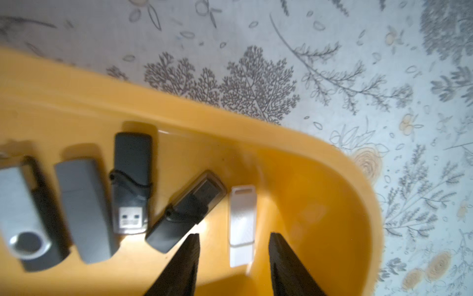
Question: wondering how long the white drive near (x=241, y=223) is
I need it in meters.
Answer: around 0.055 m

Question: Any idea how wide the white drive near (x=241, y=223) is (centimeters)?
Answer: around 1.8 cm

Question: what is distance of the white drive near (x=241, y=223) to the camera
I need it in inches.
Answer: around 4.3 in

